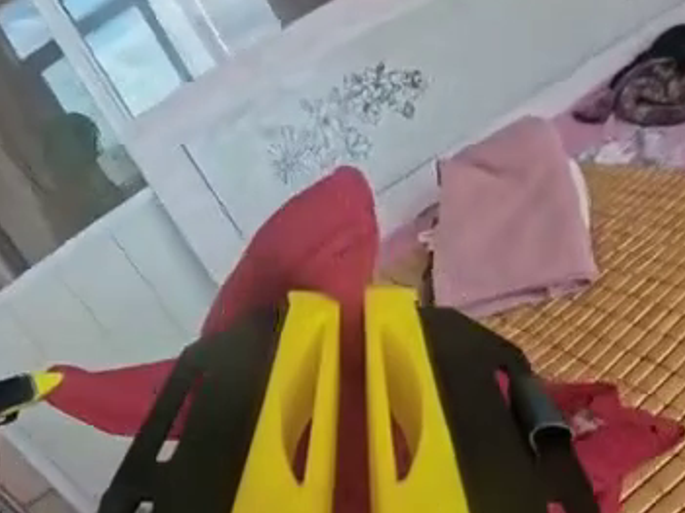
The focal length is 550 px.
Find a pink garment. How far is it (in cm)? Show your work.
Position in the image: (510, 221)
Endpoints: (434, 235), (583, 195)
Size in pixels = √((583 - 434)² + (235 - 195)²) = 154 px
True size ≈ 23.8 cm
Distance = focal length × true size / size in pixels = 550 × 23.8 / 154 = 85.0 cm
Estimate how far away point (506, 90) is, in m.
1.258
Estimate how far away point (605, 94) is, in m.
1.257
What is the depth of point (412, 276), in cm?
103.6
